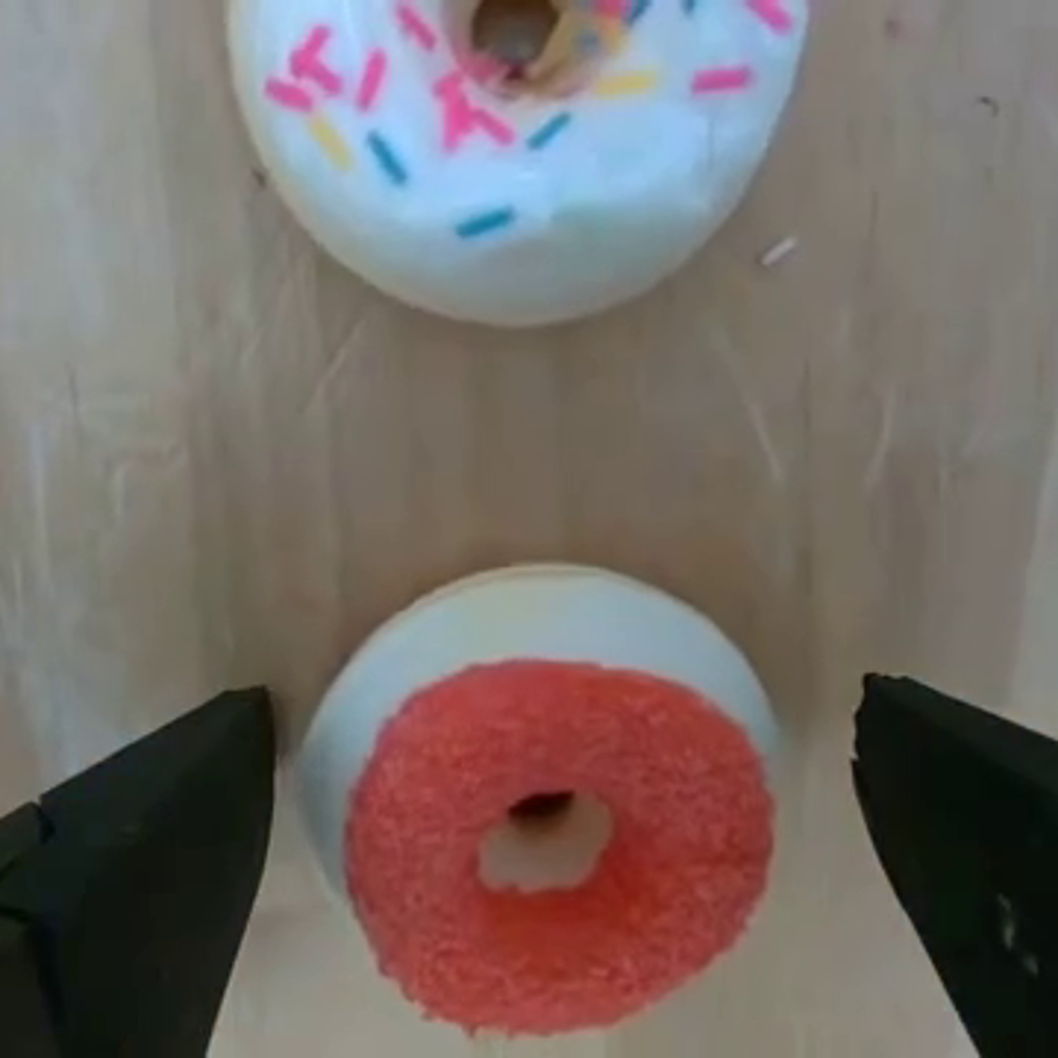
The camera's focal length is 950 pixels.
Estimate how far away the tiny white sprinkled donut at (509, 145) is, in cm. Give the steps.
Real span: about 4.1 cm
Edges: (265, 163), (756, 163)
Span in pixels = 756 - 265 = 491 px
Distance from the camera = focal length * real span / span in pixels = 950 * 4.1 / 491 = 7.9 cm
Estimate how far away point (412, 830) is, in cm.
9.2
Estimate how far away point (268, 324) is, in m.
0.102
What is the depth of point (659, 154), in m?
0.075
